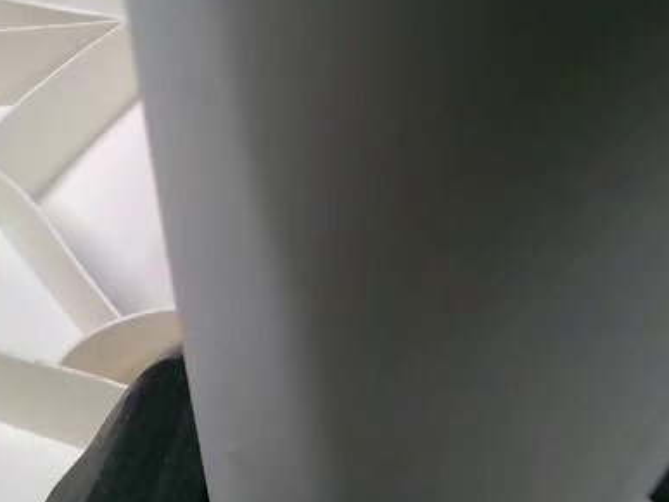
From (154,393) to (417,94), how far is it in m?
0.038

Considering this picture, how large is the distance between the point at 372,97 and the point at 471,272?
0.014 meters

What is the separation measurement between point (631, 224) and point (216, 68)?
0.032m

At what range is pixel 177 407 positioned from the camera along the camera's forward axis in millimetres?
65

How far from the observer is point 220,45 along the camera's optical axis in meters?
0.051

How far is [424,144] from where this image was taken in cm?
4.7

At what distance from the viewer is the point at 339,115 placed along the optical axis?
48mm

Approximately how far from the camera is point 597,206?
4.9 cm

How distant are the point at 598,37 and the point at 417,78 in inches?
0.44

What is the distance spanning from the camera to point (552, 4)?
43 mm

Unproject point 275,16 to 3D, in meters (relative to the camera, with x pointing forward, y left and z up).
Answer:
(0.048, 0.004, 0.016)

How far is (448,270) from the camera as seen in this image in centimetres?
5.1

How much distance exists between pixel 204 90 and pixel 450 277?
0.023 metres

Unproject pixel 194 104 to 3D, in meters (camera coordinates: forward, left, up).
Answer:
(0.055, 0.011, 0.011)

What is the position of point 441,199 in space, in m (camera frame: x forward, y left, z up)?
(0.049, -0.007, 0.003)

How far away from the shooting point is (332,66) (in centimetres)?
4.7

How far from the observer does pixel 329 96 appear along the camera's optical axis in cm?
4.8
